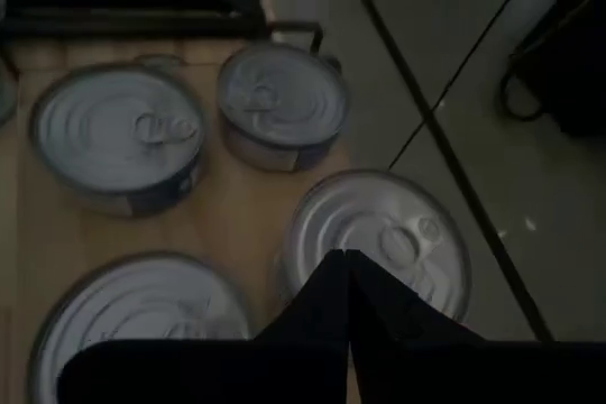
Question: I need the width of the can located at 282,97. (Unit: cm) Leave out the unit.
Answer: 7.9

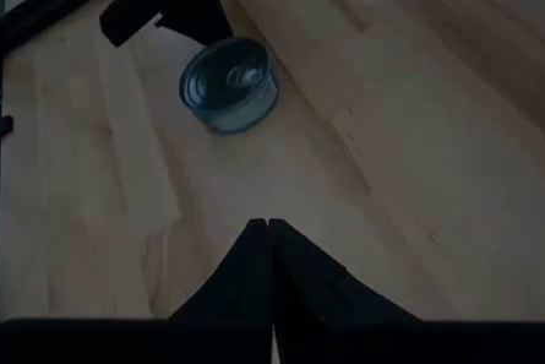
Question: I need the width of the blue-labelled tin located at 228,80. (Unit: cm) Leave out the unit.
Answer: 8.2

